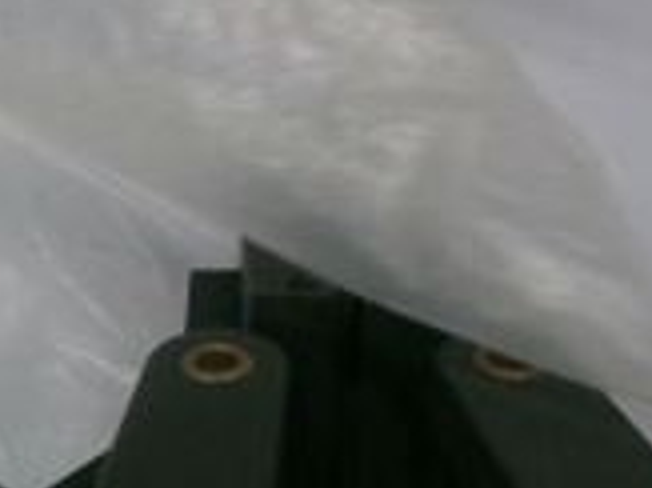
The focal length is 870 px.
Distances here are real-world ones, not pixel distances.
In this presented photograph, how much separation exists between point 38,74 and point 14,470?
0.05 meters

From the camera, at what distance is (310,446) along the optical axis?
0.08m

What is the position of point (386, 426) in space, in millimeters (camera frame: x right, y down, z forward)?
(5, 16, 81)

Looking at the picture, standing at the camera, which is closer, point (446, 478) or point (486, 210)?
point (446, 478)

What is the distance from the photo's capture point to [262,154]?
98 mm

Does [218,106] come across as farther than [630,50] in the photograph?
No

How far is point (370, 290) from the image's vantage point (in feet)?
0.28

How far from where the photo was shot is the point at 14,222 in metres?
0.10

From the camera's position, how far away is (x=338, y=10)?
4.22 inches

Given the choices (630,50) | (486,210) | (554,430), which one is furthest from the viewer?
(630,50)

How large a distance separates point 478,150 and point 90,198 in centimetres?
4.5

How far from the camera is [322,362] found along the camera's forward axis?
79 mm

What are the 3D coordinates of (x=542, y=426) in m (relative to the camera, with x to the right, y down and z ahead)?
(0.016, 0.013, 0.067)

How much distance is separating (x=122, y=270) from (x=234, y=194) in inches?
0.60

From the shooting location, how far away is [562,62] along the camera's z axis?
0.400 feet

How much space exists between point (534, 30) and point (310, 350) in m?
0.07

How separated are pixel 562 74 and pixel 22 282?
7.6 cm

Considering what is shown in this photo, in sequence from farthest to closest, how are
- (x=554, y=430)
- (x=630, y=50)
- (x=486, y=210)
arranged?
(x=630, y=50) → (x=486, y=210) → (x=554, y=430)

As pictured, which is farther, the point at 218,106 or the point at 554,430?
the point at 218,106

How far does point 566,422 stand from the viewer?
0.07m

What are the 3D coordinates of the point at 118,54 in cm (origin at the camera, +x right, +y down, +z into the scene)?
(-2.7, -2.5, 11.0)

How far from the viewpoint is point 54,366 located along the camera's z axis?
9.3 cm
